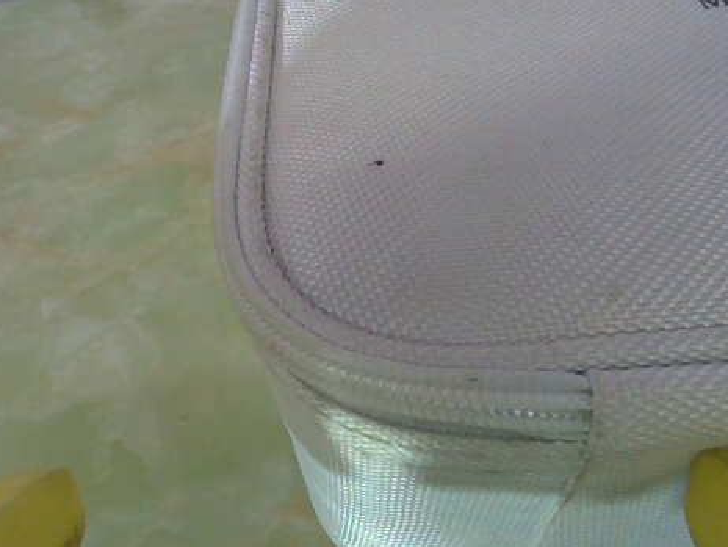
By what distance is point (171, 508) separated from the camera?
162 mm

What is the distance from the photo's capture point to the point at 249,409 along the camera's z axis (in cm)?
17.9

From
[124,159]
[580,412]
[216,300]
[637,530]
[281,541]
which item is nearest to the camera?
[580,412]

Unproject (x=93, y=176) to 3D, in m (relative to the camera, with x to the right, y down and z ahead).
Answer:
(-0.112, -0.040, 0.250)

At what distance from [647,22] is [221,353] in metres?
0.146

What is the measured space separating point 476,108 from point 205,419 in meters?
0.118

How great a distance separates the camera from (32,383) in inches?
7.41

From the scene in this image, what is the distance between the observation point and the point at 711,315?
0.082 meters

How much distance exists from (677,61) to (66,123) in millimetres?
256

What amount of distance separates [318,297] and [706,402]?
2.11 inches

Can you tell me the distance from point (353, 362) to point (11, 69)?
1.021 feet

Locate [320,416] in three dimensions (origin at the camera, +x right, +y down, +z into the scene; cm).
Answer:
(-0.6, 2.1, 9.2)

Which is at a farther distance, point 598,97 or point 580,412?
point 598,97

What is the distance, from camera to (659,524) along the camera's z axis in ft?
0.352

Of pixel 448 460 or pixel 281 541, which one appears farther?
pixel 281 541

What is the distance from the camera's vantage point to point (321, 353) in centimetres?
8.5

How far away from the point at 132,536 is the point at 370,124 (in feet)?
0.397

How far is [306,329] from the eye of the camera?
0.284ft

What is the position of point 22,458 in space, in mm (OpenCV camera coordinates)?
(-98, 53, 177)

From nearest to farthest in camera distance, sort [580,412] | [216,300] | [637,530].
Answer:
[580,412] < [637,530] < [216,300]

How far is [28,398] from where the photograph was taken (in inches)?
7.27

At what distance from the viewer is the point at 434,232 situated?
0.308ft

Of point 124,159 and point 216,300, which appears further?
point 124,159
